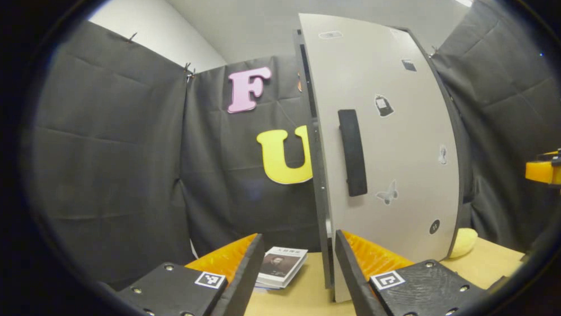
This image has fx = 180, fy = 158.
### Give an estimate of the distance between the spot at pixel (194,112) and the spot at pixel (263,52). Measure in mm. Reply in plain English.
The segment joining the spot at pixel (194,112) and the spot at pixel (263,52) has a length of 2045 millimeters.

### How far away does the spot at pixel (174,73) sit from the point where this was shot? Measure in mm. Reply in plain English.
From the lens, the spot at pixel (174,73) is about 1021 millimeters away.

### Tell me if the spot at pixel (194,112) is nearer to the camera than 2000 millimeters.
Yes.

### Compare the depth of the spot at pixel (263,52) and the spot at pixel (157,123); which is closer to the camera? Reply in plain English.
From the camera's viewpoint, the closer of the spot at pixel (263,52) and the spot at pixel (157,123) is the spot at pixel (157,123).

